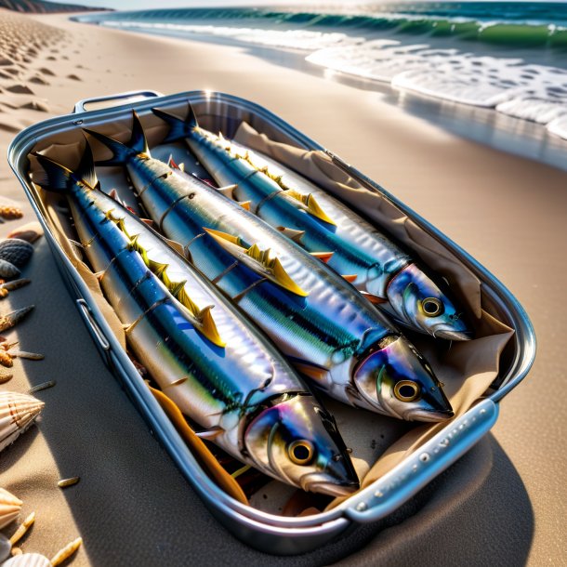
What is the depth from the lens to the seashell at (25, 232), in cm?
59.2
